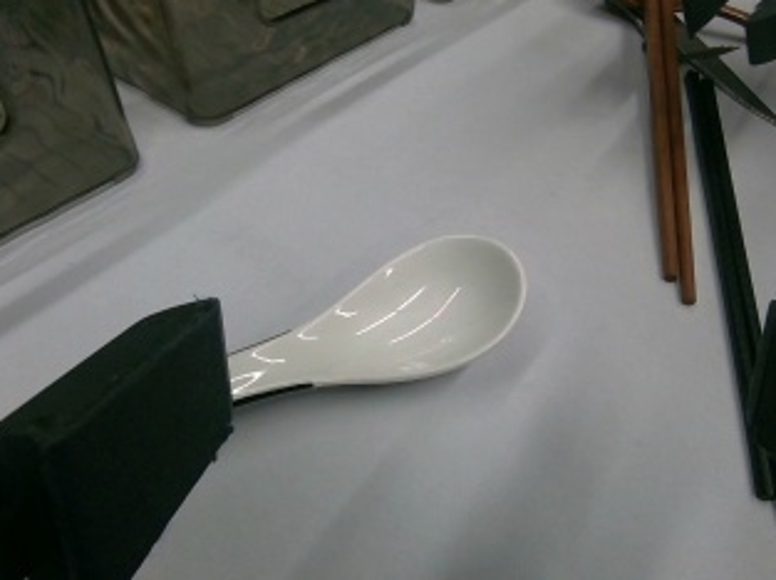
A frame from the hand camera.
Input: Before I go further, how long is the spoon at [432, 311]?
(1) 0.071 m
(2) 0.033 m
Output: 1
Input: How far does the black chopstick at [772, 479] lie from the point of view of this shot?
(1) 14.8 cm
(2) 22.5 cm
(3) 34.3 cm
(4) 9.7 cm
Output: 1
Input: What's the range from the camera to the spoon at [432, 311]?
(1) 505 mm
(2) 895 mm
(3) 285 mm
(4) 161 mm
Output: 4
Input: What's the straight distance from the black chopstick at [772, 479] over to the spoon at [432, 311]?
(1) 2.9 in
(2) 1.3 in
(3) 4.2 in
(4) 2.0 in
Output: 3
